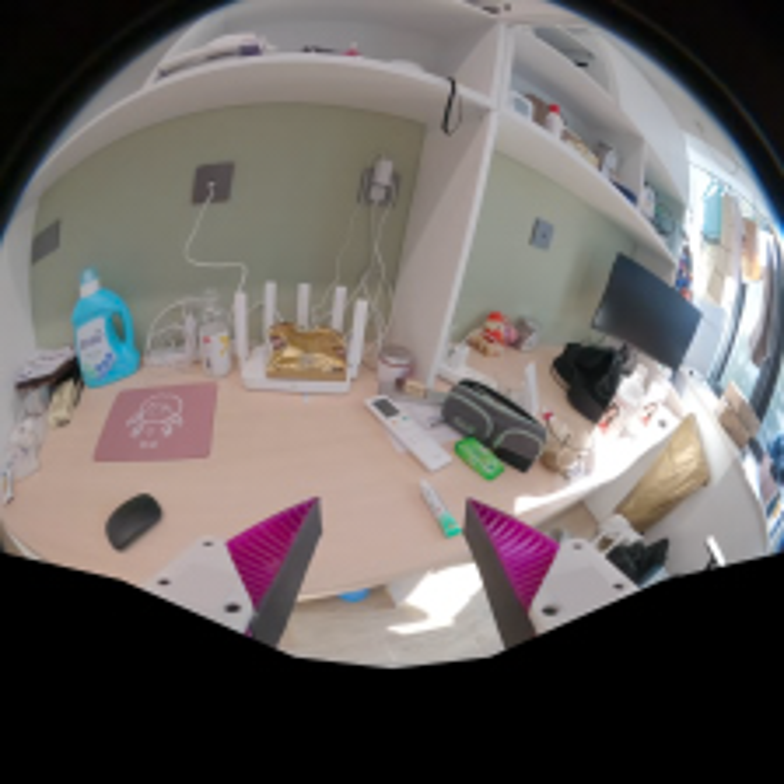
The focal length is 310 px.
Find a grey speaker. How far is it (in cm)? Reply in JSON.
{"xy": [502, 421], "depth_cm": 49.3}
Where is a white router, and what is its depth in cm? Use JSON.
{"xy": [299, 386], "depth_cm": 57.5}
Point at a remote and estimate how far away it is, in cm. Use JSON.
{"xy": [414, 435], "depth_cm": 52.3}
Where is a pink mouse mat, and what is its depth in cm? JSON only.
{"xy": [155, 421], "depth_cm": 43.5}
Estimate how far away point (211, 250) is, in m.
0.532
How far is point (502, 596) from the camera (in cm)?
8.4
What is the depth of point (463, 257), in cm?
49.8
